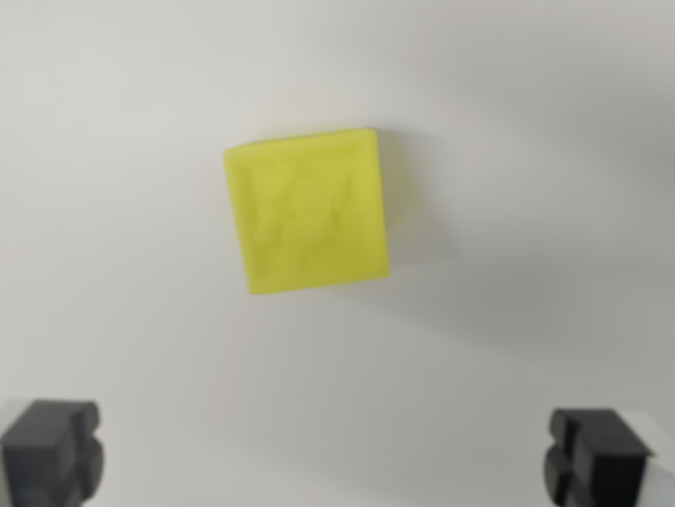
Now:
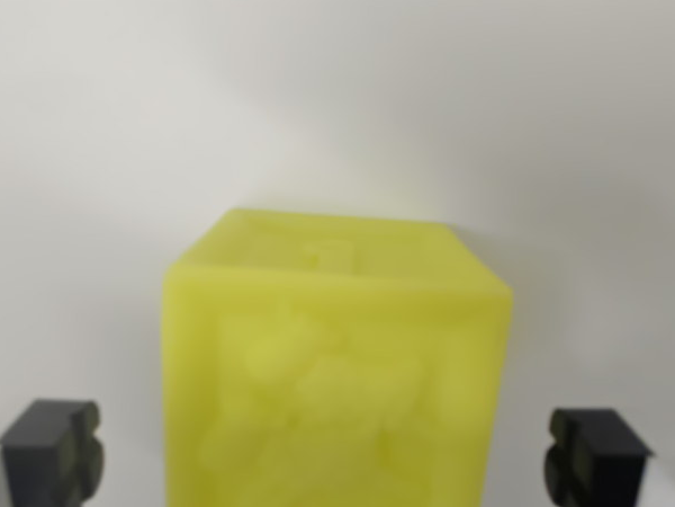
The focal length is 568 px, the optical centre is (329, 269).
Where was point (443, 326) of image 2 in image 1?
[350, 154]
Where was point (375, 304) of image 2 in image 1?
[318, 151]
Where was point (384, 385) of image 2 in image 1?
[330, 189]
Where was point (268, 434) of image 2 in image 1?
[282, 223]
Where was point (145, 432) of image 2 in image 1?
[223, 285]
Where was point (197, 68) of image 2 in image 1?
[215, 70]
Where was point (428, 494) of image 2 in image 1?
[361, 237]
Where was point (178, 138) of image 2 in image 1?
[211, 110]
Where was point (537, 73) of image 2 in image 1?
[393, 35]
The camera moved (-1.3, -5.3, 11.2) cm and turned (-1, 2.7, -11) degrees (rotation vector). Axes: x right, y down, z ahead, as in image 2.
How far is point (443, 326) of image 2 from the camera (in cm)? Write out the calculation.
Same point in image 1: (350, 154)
Lens distortion: small
Corrected for the turn = (350, 154) rotated by (1, -2.7, 11) degrees = (346, 147)
Disparity in y = 147 − 326 = -179 px
Pixels from centre = 147 − 269 = -122 px
Depth = (focal length × move down − pixels from centre × move ahead) ÷ disparity = (568 × (-5.3) − (-122) × 11.2) ÷ (-179) = (-3010.4 − (-1366.4)) ÷ (-179) = -1644 ÷ (-179) = 9.2 cm
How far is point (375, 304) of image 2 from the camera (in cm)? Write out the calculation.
Same point in image 1: (318, 151)
Lens distortion: small
Corrected for the turn = (318, 151) rotated by (1, -2.7, 11) degrees = (315, 138)
Disparity in y = 138 − 304 = -166 px
Pixels from centre = 138 − 269 = -131 px
Depth = (focal length × move down − pixels from centre × move ahead) ÷ disparity = (568 × (-5.3) − (-131) × 11.2) ÷ (-166) = (-3010.4 − (-1467.2)) ÷ (-166) = -1543.2 ÷ (-166) = 9.3 cm
